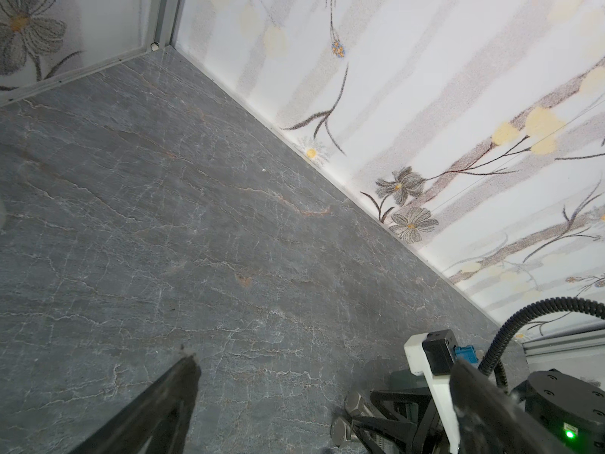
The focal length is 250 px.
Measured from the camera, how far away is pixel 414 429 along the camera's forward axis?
0.245 metres

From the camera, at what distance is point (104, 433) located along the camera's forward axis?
0.067 meters

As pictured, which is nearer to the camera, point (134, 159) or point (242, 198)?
point (134, 159)

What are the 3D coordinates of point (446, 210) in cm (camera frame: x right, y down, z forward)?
(31.6, -3.4, 53.1)

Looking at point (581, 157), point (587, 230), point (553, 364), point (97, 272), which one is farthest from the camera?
point (553, 364)

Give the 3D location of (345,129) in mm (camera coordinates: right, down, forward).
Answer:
(83, -174, 477)

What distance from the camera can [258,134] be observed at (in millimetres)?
446

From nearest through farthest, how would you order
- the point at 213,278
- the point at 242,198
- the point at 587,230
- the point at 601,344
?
the point at 213,278
the point at 242,198
the point at 587,230
the point at 601,344

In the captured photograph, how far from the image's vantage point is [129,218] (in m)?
0.276

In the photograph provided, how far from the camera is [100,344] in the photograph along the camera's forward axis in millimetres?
222

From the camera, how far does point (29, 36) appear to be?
0.287 metres

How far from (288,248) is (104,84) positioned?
0.296 m

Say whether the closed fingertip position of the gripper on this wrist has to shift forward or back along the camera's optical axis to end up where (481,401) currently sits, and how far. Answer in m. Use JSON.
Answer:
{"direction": "back", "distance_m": 0.028}

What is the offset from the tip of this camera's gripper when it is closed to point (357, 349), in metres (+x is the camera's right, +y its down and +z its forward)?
(0.073, 0.115, 0.267)

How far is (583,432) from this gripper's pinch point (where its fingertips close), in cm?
21.1

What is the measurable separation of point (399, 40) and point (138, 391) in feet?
1.657

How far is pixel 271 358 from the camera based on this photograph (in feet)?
0.954

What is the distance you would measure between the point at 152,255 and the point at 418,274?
49.9cm

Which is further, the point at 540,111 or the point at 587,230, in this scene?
the point at 587,230

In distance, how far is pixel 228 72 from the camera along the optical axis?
0.462 meters

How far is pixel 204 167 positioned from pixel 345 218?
0.258 m

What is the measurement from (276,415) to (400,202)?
17.25 inches

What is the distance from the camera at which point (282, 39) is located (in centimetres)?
40.8

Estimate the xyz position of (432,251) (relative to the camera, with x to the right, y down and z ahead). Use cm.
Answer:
(32.4, 5.5, 60.8)

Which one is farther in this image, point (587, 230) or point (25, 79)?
point (587, 230)

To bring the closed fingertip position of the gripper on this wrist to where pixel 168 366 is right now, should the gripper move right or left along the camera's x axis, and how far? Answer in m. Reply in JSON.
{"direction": "left", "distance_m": 0.127}

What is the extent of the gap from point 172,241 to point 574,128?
2.033 ft
